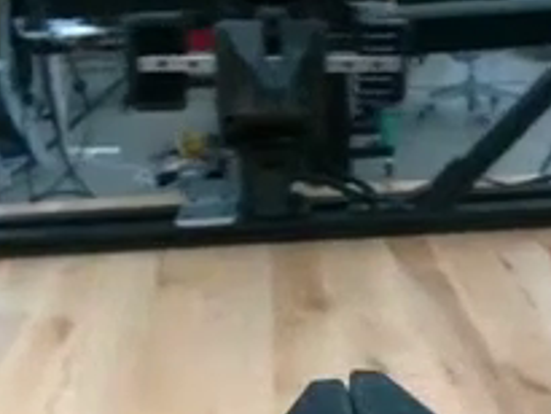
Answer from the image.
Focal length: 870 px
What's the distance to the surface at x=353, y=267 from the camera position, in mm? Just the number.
691
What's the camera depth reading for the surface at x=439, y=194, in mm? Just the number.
777
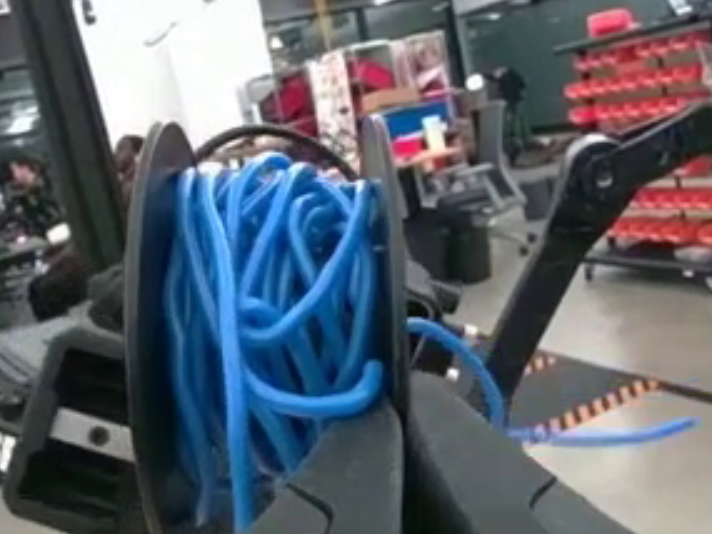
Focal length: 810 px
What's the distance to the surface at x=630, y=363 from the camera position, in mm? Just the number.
3130
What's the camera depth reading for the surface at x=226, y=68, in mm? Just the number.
5485
